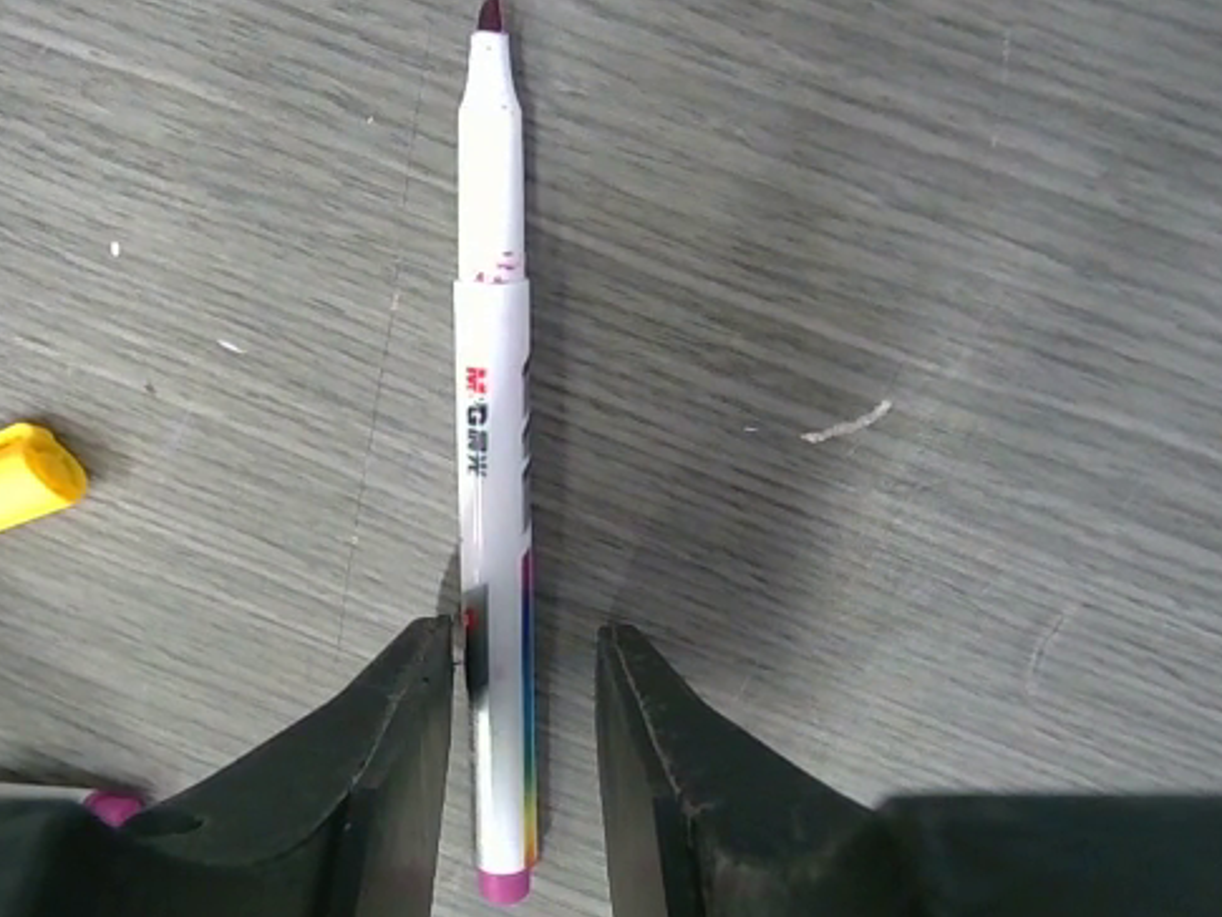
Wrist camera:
What's the distance to the magenta cap seen at (502, 890) from the camera position?
A. 8.6 cm
B. 4.7 cm
C. 15.9 cm
=> C.
how long is the white pen seen at (490, 288)
A. 6.3 cm
B. 9.1 cm
C. 13.1 cm
=> C.
